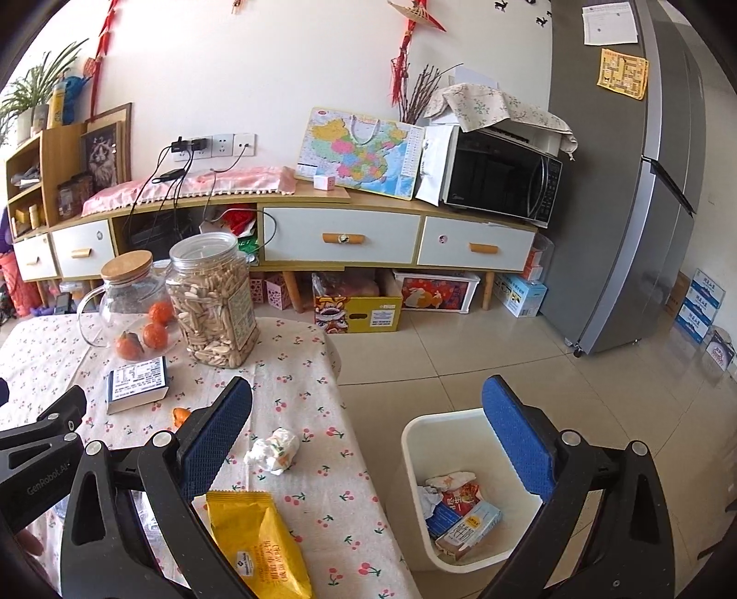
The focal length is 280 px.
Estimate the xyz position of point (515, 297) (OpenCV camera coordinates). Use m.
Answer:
(0.645, -0.015, 1.138)

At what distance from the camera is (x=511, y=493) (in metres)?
0.357

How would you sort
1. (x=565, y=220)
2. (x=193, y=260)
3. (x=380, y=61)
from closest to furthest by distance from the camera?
(x=193, y=260) < (x=380, y=61) < (x=565, y=220)

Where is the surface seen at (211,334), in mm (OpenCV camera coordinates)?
(-192, 41, 308)

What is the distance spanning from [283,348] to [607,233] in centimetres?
109.8

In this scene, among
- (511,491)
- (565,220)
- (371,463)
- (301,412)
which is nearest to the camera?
(301,412)

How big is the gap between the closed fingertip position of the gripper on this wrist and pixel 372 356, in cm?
72.6

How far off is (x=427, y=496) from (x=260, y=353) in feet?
1.224

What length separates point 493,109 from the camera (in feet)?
2.016

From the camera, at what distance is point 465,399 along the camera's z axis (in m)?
0.731

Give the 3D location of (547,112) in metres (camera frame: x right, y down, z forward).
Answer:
(0.571, -0.599, 0.619)

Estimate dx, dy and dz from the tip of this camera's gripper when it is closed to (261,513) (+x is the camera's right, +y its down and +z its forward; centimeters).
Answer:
(-8.9, 13.9, 4.4)

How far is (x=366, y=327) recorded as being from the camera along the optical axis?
92.2 cm

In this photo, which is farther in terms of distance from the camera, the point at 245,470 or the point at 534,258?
the point at 534,258

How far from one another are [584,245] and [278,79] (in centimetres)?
130.6

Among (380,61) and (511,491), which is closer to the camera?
(511,491)

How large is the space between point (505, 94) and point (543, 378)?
0.914 meters

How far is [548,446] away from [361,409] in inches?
25.95

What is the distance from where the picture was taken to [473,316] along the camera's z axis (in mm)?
1095

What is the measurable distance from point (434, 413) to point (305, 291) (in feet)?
1.889

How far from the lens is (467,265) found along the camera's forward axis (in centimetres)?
96.9

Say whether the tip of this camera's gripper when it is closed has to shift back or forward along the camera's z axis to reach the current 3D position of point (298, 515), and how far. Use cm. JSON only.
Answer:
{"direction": "forward", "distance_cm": 6.1}

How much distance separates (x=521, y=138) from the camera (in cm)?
76.8

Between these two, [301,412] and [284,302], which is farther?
[284,302]

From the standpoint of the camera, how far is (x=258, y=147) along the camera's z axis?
87.4cm

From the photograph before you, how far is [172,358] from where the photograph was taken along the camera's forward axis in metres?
0.316

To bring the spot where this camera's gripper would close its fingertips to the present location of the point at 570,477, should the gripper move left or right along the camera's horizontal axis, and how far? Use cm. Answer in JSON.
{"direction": "right", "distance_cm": 4.9}
